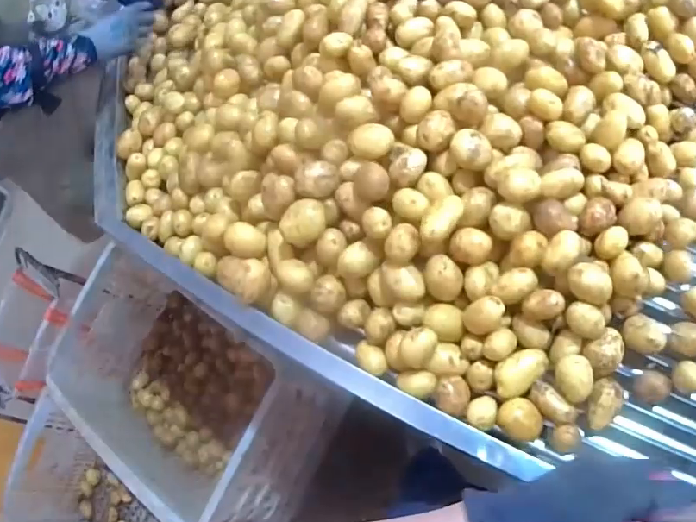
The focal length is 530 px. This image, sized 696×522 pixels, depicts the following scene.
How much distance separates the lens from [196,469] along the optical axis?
106.5cm

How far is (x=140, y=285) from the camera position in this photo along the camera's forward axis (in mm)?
1177

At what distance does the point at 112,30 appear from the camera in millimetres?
855

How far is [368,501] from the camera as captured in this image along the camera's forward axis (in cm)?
134.1

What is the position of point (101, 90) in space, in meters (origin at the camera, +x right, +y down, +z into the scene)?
(-0.491, -0.320, 0.905)

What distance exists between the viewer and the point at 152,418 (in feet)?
3.727

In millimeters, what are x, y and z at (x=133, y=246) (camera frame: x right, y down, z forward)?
(-306, -24, 709)

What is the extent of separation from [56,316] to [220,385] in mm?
408

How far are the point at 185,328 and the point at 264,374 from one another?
0.259 meters

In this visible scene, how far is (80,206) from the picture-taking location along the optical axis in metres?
0.909

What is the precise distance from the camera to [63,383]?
1.002m

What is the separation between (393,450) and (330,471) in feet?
0.553

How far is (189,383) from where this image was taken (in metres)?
1.198

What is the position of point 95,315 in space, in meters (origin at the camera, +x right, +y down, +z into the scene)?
(-0.566, 0.102, 1.072)

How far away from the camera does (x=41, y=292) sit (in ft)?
3.275
